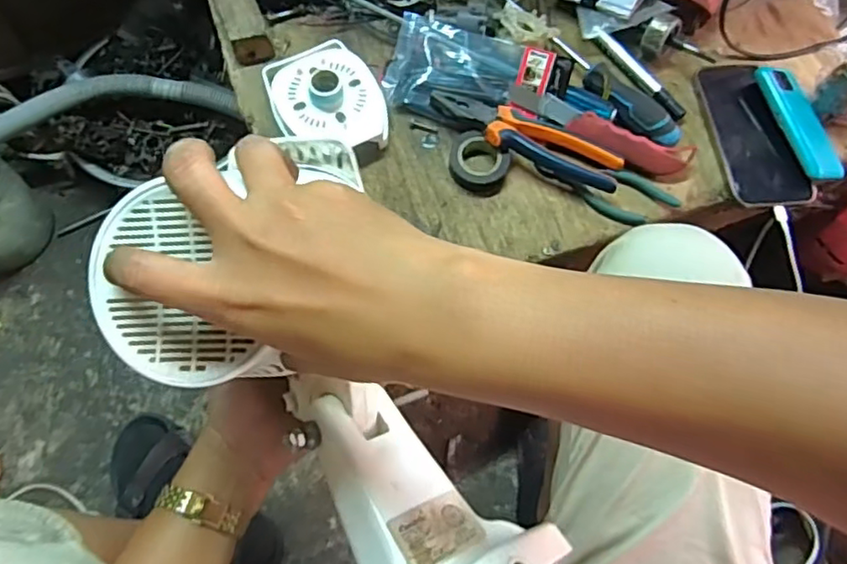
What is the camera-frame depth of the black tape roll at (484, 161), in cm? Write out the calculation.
Opposite edges: (450, 146), (503, 186)
Real span across the line of sight ≈ 6.3 cm
Span in the image = √((503 - 450)² + (186 - 146)²) = 66 px
Focal length ≈ 620 px
Distance = focal length · real span / span in the image = 620 · 6.3 / 66 = 59.2 cm
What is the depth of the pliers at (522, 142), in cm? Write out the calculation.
Opposite edges: (435, 113), (615, 177)
Real span across the line of sight ≈ 18.5 cm
Span in the image = √((615 - 435)² + (177 - 113)²) = 191 px
Distance = focal length · real span / span in the image = 620 · 18.5 / 191 = 60.1 cm
